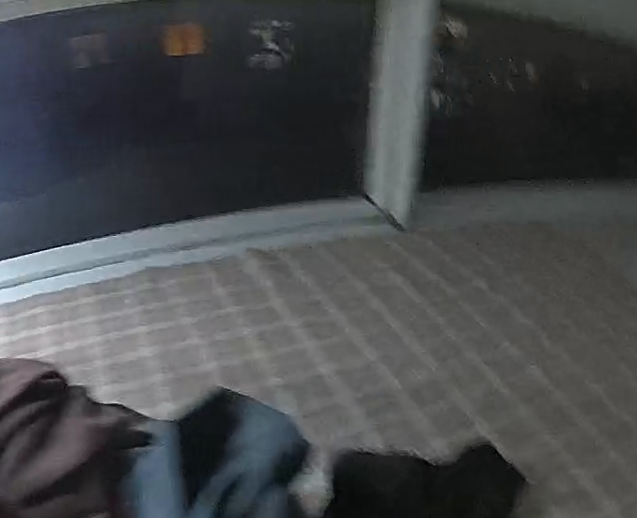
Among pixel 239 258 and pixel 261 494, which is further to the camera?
pixel 239 258

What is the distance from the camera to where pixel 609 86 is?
93.2 centimetres

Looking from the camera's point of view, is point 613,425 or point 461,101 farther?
point 461,101

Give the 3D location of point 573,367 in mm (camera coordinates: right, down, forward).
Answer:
(251, 95, 522)

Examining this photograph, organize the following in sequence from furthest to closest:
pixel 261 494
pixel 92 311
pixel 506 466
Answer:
pixel 92 311 → pixel 506 466 → pixel 261 494

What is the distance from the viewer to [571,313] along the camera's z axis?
0.61 m

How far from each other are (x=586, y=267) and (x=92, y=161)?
0.64 m

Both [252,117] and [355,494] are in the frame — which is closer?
[355,494]

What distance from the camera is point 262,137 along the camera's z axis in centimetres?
72.6

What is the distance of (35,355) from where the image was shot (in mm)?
484

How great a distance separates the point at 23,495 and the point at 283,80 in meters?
0.58

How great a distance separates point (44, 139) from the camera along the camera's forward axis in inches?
23.52

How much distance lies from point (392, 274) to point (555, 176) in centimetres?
50.1

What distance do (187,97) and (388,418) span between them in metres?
0.44

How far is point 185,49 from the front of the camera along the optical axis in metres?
0.63

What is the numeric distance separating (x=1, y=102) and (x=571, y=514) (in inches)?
26.34

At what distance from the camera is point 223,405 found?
282 mm

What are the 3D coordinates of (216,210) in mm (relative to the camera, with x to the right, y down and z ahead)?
(-130, -65, 741)

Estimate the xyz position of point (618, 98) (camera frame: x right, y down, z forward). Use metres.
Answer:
(0.555, -0.330, 0.956)

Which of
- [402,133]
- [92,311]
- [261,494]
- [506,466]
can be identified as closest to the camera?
[261,494]

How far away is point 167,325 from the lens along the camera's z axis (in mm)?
535

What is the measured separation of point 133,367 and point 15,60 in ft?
1.19

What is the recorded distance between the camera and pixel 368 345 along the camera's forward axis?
528 millimetres
